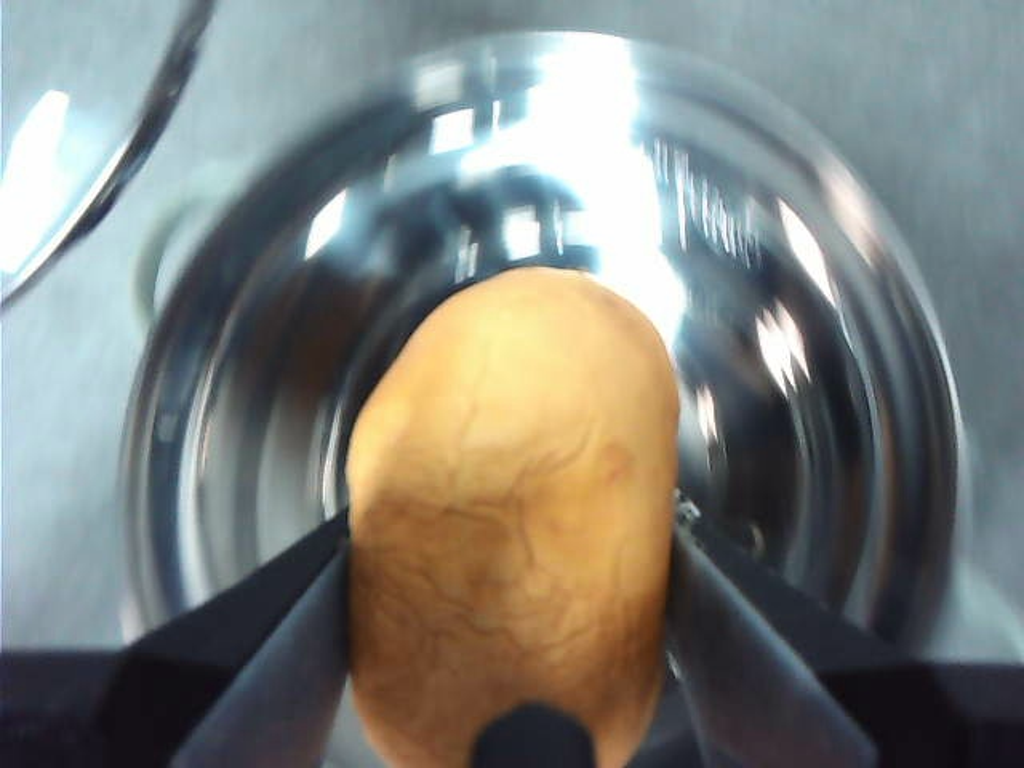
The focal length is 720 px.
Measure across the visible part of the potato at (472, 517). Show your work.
Physical size ≈ 4.8 cm
Opposite edges: (349, 517), (674, 517)
Size in pixels = 674 - 349 = 325 px
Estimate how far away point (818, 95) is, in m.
0.340
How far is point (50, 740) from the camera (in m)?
0.053
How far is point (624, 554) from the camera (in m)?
0.097
